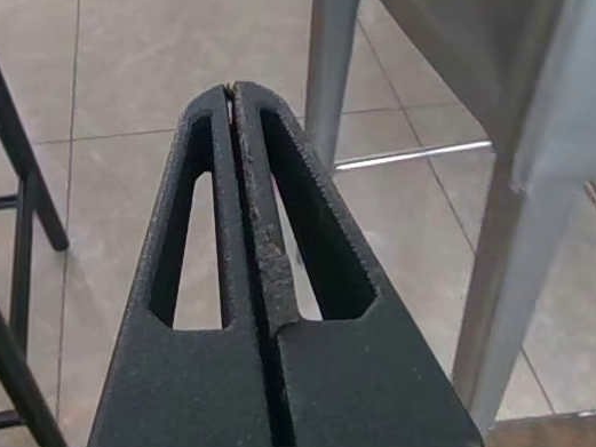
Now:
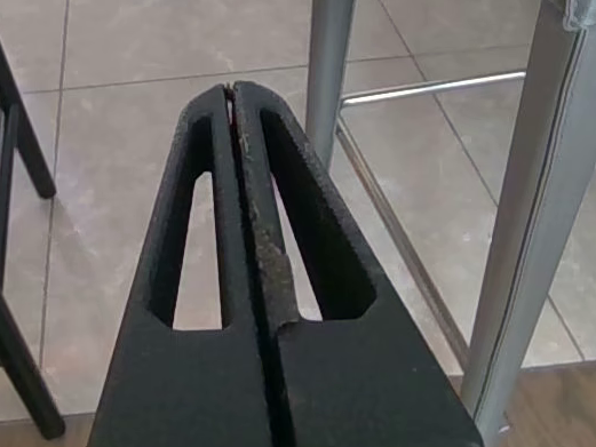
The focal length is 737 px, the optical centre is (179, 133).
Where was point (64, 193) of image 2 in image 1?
[76, 246]
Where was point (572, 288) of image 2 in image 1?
[545, 342]
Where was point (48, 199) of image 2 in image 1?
[62, 251]
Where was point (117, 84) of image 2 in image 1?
[124, 134]
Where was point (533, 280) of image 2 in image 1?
[494, 375]
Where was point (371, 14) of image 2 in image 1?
[364, 64]
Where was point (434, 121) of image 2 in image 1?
[422, 176]
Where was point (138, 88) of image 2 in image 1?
[145, 139]
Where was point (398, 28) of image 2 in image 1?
[390, 78]
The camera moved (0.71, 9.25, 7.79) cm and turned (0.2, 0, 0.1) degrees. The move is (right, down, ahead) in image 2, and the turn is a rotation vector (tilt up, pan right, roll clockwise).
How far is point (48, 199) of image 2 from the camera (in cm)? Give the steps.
Match in image 1: (62, 251)
Lens distortion: small
Without the rotation = (62, 251) rotated by (-0.2, 0, -0.1) degrees = (62, 254)
Parallax in y = 254 - 199 = 55 px
Pixels from centre = 254 - 133 = 121 px
Depth = (focal length · move down - pixels from centre · move ahead) / parallax = (737 · 9.25 - 121 · 7.79) / 55 = (6817.25 - 942.59) / 55 = 5874.66 / 55 = 106.8 cm
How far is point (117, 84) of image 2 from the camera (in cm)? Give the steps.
Match in image 1: (124, 134)
Lens distortion: small
Without the rotation = (124, 134) rotated by (-0.2, 0, -0.1) degrees = (124, 137)
Parallax in y = 137 - 84 = 53 px
Pixels from centre = 137 - 133 = 4 px
Depth = (focal length · move down - pixels from centre · move ahead) / parallax = (737 · 9.25 - 4 · 7.79) / 53 = (6817.25 - 31.16) / 53 = 6786.09 / 53 = 128.0 cm
